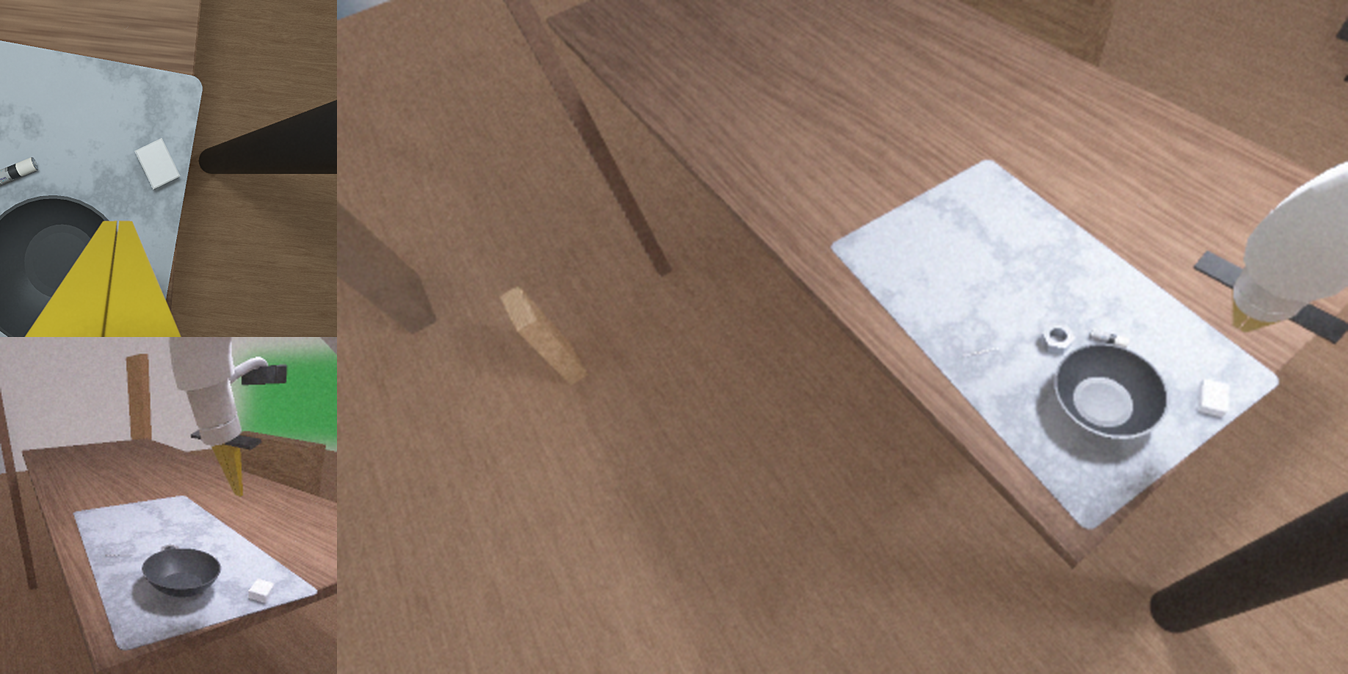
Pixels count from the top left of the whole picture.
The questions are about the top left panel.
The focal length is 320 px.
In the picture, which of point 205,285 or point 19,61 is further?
point 205,285

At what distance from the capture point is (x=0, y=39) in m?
0.326

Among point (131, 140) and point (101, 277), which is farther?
point (131, 140)

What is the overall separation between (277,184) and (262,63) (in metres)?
0.420

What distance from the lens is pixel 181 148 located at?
1.112 feet

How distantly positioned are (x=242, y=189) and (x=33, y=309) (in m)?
0.908

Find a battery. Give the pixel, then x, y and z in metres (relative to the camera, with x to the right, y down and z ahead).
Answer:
(11, 172), at (-0.155, 0.004, 0.309)

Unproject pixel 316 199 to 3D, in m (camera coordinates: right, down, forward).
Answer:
(0.507, 0.108, 1.151)

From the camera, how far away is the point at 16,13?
0.328 m

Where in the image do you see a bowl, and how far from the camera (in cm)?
(31, 258), 31.9 cm

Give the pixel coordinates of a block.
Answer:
(157,163)

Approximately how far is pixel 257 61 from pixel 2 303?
108.5cm

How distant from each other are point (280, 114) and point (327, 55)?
0.266 metres

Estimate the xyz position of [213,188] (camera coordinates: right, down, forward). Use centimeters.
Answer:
(15.4, 6.8, 112.0)

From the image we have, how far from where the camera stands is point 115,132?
0.333 meters

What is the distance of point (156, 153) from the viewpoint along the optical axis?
0.320m

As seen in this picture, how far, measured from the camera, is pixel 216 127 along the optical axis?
112.4 centimetres

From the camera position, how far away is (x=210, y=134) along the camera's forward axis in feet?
3.680

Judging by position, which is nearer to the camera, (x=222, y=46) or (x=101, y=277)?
(x=101, y=277)

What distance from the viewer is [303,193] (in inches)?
45.17
